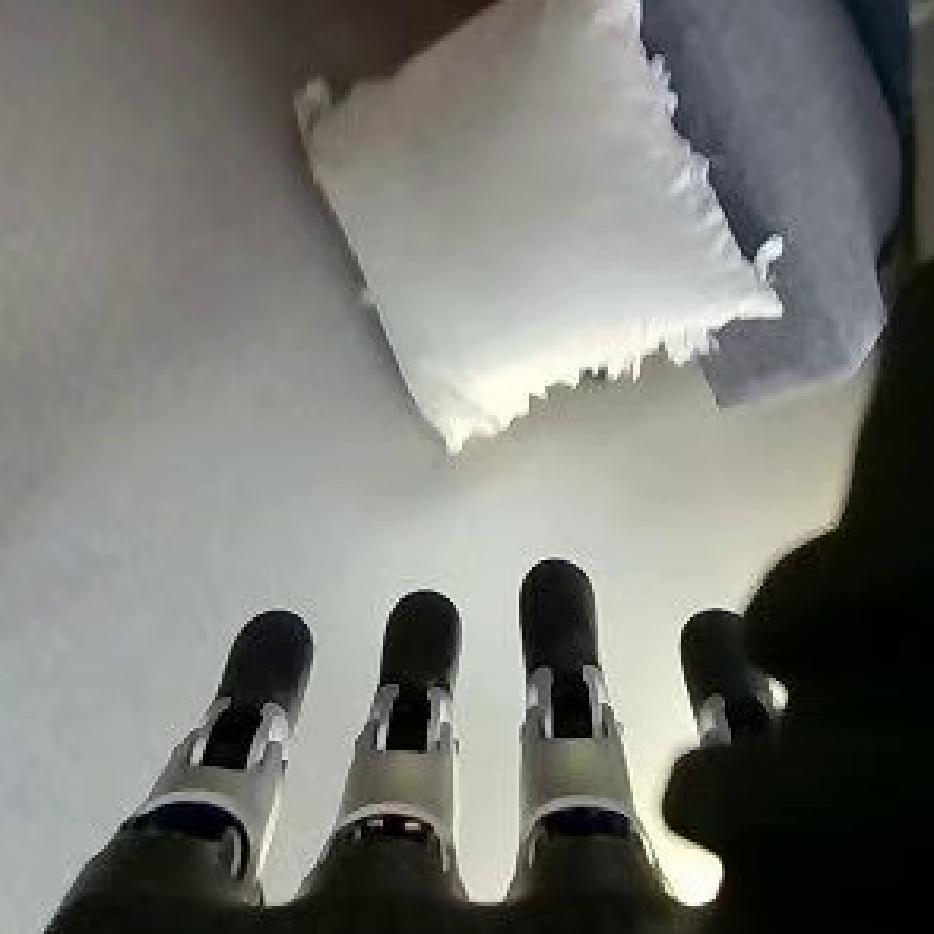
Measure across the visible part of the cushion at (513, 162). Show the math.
Actual span ≈ 35.7 cm
Opposite edges: (456, 33), (605, 371)
Apparent span = √((605 - 456)² + (371 - 33)²) = 369 px
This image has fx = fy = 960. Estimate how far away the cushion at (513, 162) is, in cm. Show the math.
Depth = focal length × actual span / apparent span = 960 × 35.7 / 369 = 92.9 cm
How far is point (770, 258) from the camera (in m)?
0.968
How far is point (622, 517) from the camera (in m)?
1.303
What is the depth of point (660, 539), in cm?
136.8
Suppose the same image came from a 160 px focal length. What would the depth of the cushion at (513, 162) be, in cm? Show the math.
Depth = focal length × actual span / apparent span = 160 × 35.7 / 369 = 15.5 cm
